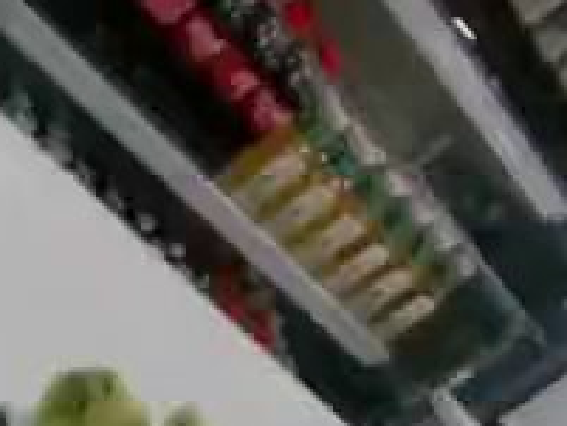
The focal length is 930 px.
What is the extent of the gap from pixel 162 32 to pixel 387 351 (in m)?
0.687

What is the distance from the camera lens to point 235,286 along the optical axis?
153.3 centimetres

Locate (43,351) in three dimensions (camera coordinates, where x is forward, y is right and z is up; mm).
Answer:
(433, -115, -66)

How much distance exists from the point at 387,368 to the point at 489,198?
349 mm

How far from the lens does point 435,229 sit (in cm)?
148.7

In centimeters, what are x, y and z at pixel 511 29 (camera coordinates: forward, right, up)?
(137.9, 30.0, 24.5)

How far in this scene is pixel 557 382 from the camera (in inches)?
118.34

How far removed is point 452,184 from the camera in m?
1.779

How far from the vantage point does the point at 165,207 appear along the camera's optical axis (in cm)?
149.9

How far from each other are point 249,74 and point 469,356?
1.908ft

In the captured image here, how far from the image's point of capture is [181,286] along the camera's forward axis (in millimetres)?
676

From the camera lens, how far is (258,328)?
60.20 inches

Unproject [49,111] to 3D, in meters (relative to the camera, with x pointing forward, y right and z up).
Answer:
(1.331, -0.340, 0.148)

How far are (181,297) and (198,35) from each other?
589 mm

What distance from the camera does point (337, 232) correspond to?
4.624 feet

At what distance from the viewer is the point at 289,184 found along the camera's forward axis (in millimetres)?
1342
